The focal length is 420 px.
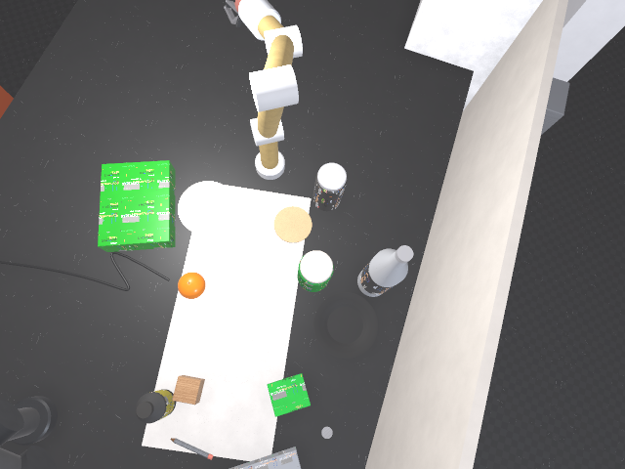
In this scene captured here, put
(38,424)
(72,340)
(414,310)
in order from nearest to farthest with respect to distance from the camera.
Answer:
(38,424) < (72,340) < (414,310)

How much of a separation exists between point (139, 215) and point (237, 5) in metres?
0.524

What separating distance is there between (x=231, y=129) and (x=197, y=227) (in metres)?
0.294

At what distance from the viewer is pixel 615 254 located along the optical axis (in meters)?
2.055

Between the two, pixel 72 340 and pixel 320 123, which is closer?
pixel 72 340

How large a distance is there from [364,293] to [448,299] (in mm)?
207

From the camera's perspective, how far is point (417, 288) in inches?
47.31

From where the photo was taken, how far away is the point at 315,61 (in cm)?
121.9

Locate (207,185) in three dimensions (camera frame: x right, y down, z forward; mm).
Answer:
(-270, -127, 1073)

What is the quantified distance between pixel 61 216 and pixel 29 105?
0.342 m

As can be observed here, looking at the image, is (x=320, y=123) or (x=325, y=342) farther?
(x=320, y=123)

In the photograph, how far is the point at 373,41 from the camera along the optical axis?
125.0 cm

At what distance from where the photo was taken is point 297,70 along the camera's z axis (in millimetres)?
1205

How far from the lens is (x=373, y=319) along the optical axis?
3.295 feet

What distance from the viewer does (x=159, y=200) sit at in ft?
3.314

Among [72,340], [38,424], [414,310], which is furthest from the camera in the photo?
[414,310]

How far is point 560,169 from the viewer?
2.170m

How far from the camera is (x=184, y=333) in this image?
98.1 cm

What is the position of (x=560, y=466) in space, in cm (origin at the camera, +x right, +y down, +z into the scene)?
(105.1, 98.5, 176.8)

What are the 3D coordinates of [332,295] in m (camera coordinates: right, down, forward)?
(0.049, 0.148, 1.013)

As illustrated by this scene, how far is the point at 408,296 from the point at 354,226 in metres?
0.223

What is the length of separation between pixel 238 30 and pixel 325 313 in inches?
33.91
